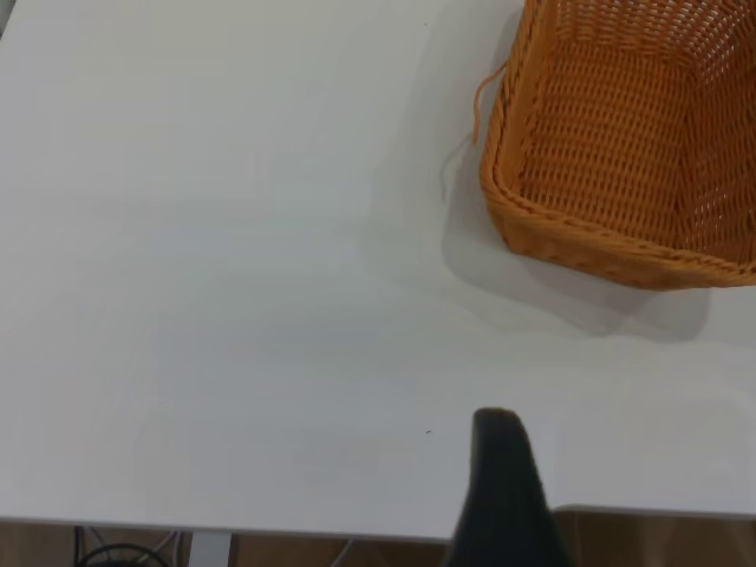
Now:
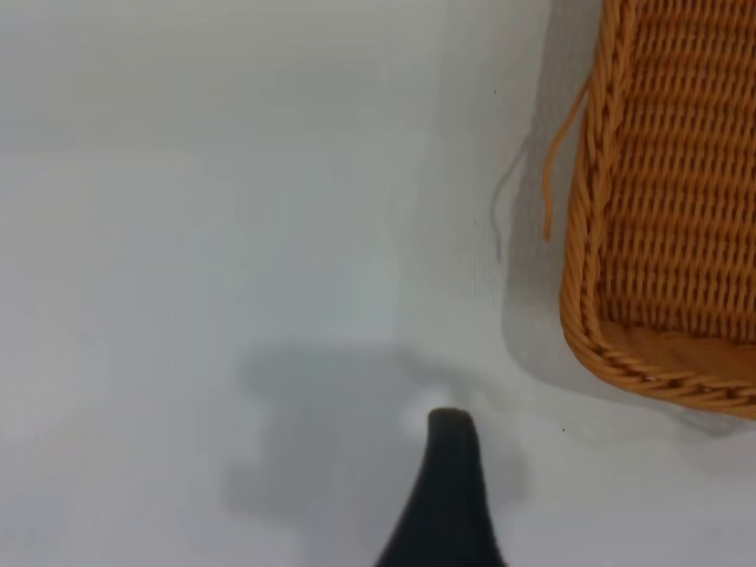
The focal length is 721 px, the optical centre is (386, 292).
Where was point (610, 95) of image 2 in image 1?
[520, 65]
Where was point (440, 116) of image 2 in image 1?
[409, 113]
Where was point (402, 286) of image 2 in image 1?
[370, 210]
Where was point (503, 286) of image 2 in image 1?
[445, 219]
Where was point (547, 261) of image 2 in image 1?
[478, 207]
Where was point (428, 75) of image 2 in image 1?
[403, 89]
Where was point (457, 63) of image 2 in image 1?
[424, 85]
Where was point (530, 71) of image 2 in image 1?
[474, 96]
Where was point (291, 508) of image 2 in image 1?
[265, 345]
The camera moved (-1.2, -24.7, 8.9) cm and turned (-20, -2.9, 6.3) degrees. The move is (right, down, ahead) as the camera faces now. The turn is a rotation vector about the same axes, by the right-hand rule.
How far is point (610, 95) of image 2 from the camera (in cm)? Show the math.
Match in image 1: (520, 65)
Lens distortion: small
Corrected for the turn = (520, 65) rotated by (20, 2.9, -6.3) degrees = (543, -286)
Parallax in y = -286 - 95 = -381 px
Pixels from centre = -286 - 292 = -578 px
Depth = (focal length * move down - pixels from centre * move ahead) / parallax = (721 * (-24.7) - (-578) * 8.9) / (-381) = (-17808.7 - (-5144.2)) / (-381) = -12664.5 / (-381) = 33.2 cm
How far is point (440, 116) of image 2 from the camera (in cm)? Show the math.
Match in image 1: (409, 113)
Lens distortion: small
Corrected for the turn = (409, 113) rotated by (20, 2.9, -6.3) degrees = (414, -198)
Parallax in y = -198 - 116 = -314 px
Pixels from centre = -198 - 292 = -490 px
Depth = (focal length * move down - pixels from centre * move ahead) / parallax = (721 * (-24.7) - (-490) * 8.9) / (-314) = (-17808.7 - (-4361)) / (-314) = -13447.7 / (-314) = 42.8 cm
